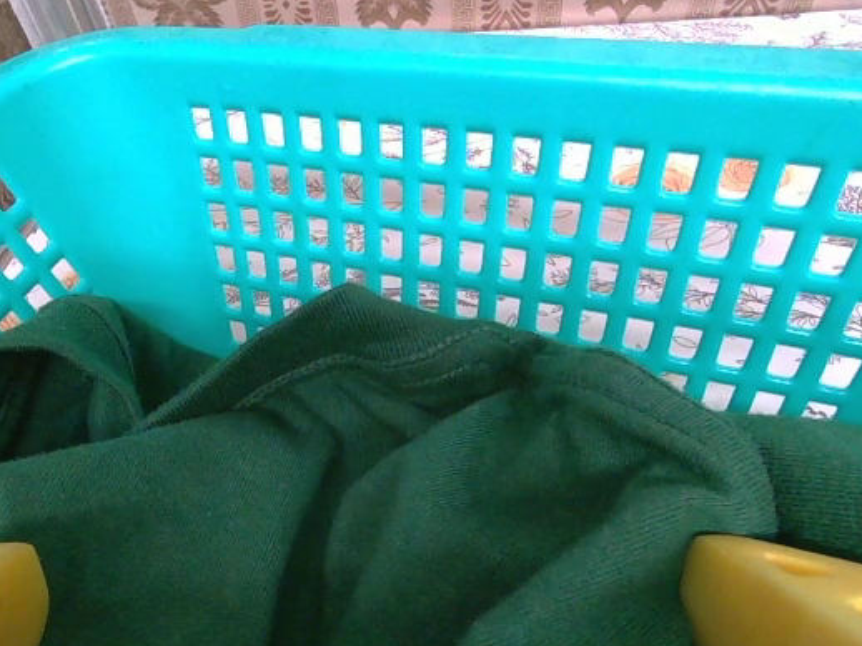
Relative to where the gripper currently aims, the basket at pixel (480, 82) lies 3 cm to the right and 6 cm up.
From the end effector fingertips to the t-shirts at pixel (363, 482) it is 4 cm.
